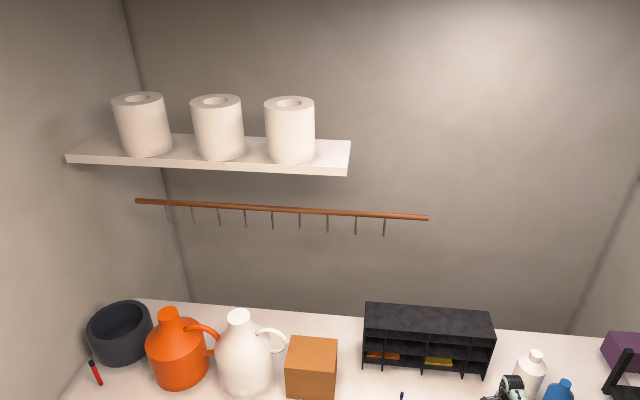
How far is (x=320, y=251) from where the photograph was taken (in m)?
2.85

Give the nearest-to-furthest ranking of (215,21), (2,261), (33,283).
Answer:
(2,261) → (33,283) → (215,21)

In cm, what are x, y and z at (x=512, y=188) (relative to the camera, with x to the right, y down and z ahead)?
(116.4, -7.0, 242.6)

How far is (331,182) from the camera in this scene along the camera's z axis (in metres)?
2.55

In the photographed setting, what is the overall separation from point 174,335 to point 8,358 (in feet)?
2.00

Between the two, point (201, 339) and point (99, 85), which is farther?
point (99, 85)

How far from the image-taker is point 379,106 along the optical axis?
2.27 meters

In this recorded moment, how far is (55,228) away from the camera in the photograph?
176.9 centimetres

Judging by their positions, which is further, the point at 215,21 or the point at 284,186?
the point at 284,186

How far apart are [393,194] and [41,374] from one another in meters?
2.02

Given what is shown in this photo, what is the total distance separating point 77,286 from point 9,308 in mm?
374

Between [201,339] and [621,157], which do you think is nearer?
[201,339]

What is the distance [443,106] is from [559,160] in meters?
0.75

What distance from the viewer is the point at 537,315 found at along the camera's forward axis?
291.2 cm

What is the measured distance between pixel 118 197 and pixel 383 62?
1622 millimetres

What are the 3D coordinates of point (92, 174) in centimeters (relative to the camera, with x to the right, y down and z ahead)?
(-112.9, -12.7, 199.1)

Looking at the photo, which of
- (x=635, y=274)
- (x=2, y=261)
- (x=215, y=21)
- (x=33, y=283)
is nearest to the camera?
(x=2, y=261)

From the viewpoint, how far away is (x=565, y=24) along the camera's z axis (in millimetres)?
1953

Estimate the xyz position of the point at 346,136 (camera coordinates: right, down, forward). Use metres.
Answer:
(0.157, -0.377, 2.381)

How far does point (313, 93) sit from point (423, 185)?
0.88 m

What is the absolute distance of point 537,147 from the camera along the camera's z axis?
227.9 cm

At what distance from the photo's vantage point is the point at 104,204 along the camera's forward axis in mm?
2098

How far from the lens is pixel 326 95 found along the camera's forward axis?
7.446 feet
